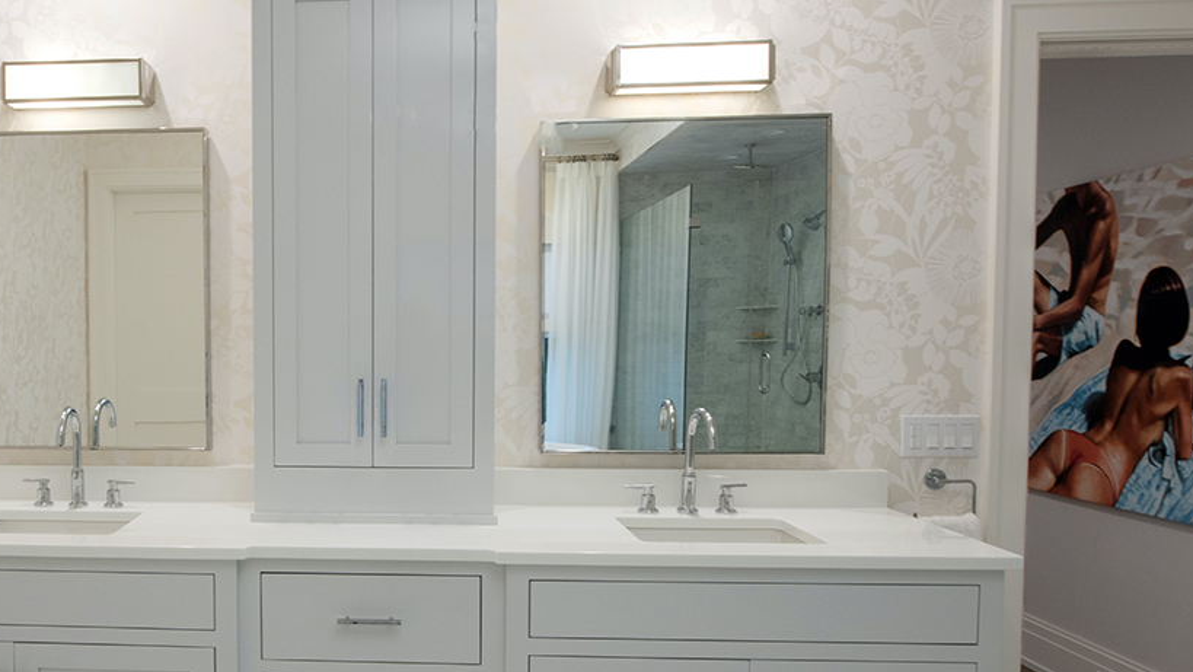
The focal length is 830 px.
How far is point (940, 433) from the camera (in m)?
2.293
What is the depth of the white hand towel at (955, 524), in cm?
215.2
